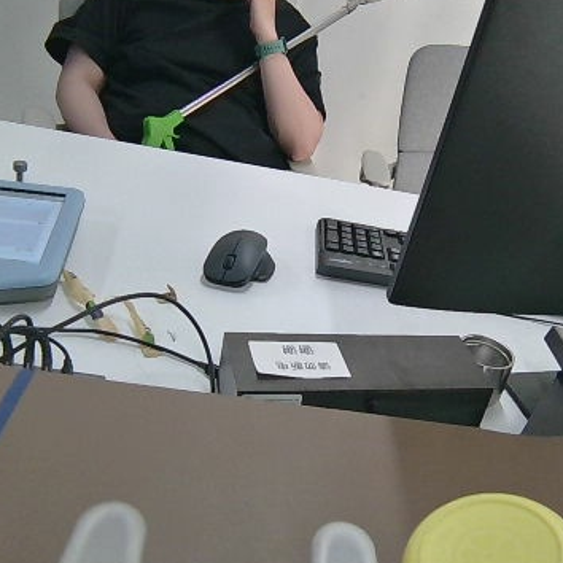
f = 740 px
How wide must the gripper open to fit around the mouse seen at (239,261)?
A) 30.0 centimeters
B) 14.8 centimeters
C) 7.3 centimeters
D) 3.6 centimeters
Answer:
C) 7.3 centimeters
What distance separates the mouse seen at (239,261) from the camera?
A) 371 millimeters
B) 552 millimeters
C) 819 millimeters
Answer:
C) 819 millimeters
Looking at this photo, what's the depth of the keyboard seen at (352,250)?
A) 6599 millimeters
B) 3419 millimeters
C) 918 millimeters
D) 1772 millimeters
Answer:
C) 918 millimeters
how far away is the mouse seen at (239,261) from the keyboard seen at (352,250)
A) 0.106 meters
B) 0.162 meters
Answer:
B) 0.162 meters
